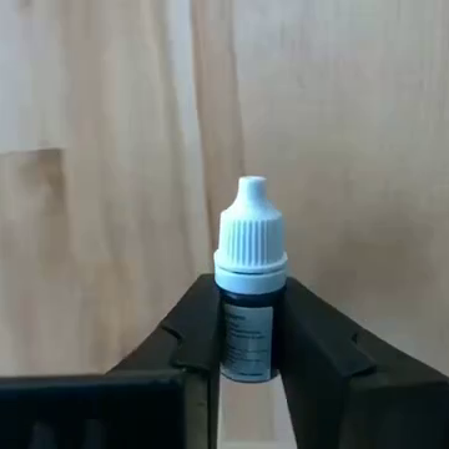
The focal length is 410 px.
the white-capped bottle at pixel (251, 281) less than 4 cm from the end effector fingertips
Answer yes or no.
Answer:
yes
